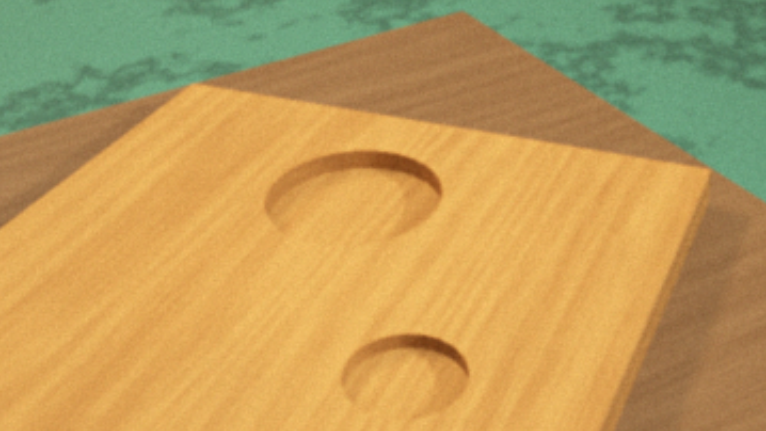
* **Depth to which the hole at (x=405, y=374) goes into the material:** 0.004 m
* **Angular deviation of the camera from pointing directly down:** 57°
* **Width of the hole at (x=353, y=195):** 0.050 m
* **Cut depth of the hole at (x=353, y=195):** 0.006 m
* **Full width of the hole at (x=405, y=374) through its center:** 0.029 m
